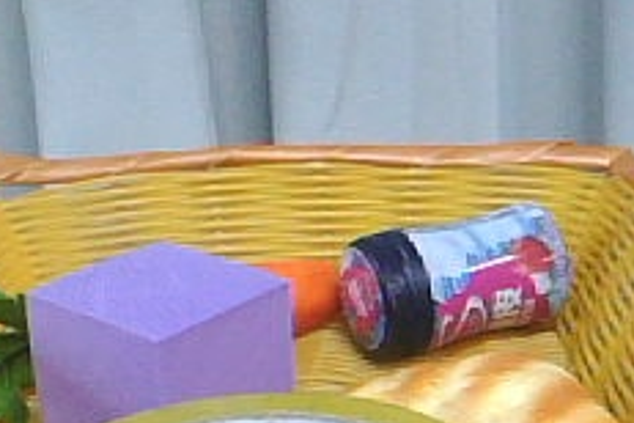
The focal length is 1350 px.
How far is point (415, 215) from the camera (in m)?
0.55
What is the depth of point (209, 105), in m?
0.69
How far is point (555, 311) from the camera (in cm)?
51.3
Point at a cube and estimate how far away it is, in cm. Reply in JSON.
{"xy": [157, 325], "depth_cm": 39.2}
